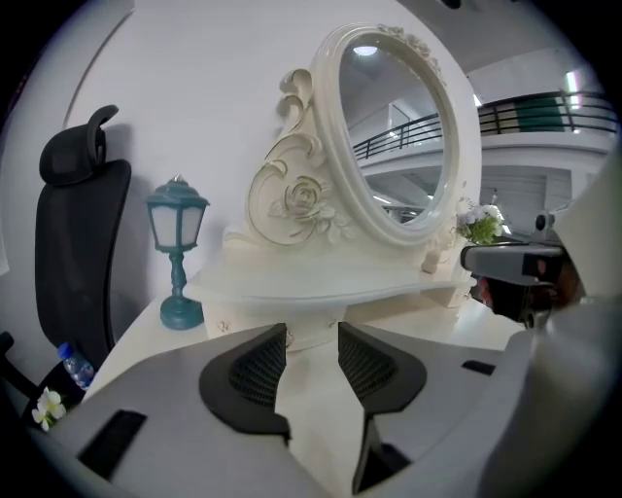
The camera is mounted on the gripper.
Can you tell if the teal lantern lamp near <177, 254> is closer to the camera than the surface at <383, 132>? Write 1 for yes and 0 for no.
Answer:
1
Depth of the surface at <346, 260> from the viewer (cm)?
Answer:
Looks like 29.3 cm.
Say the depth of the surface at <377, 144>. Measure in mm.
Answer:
3656 mm.
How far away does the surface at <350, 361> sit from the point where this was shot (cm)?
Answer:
It's roughly 8.4 cm from the lens.
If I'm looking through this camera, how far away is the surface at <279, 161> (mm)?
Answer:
Its depth is about 206 mm.
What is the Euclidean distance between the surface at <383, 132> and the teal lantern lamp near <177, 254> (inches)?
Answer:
Best guess: 211.5 in.
